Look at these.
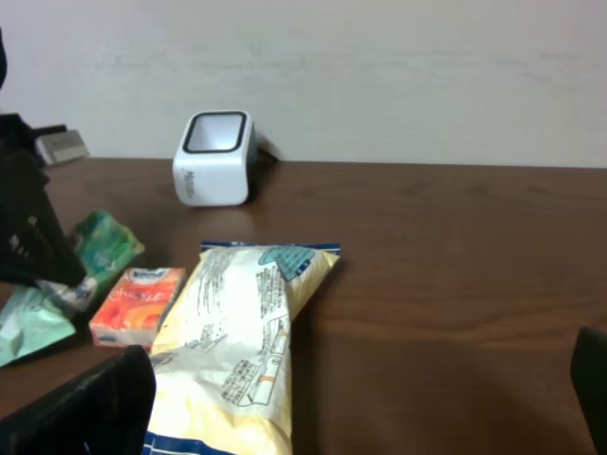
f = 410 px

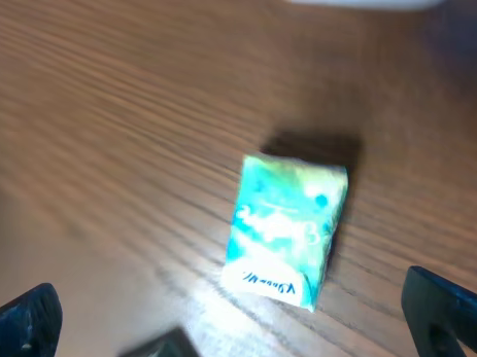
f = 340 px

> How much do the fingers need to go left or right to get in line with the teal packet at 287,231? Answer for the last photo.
3.2cm to the right, more or less.
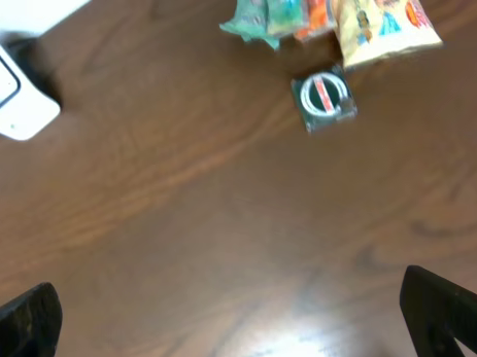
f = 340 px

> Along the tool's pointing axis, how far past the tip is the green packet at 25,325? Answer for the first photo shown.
The green packet at 25,325 is 16.6cm ahead.
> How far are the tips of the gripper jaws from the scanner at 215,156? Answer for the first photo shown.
Estimated at 43.5cm.
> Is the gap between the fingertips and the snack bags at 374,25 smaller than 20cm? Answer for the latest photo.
No.
